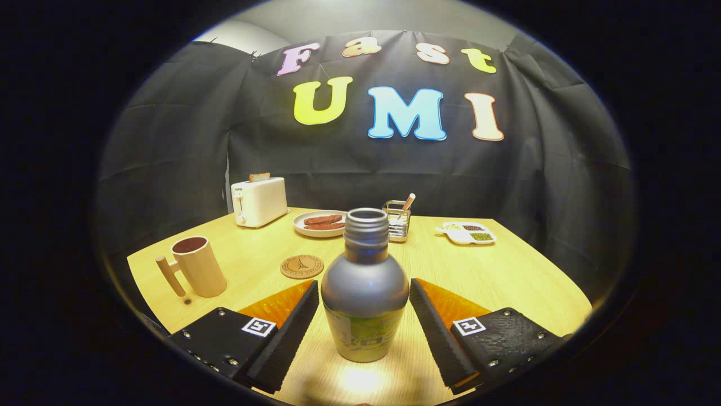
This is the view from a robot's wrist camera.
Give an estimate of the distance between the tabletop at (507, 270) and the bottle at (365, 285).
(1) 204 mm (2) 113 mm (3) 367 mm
(3) 367 mm
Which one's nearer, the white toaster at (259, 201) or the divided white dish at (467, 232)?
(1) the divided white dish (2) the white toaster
(1) the divided white dish
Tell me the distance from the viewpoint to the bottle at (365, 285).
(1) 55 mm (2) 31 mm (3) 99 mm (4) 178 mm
(3) 99 mm
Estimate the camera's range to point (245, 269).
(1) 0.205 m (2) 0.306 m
(2) 0.306 m
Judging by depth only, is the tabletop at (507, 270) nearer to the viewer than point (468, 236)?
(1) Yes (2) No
(1) Yes
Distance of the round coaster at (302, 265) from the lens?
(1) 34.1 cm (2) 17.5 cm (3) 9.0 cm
(1) 34.1 cm
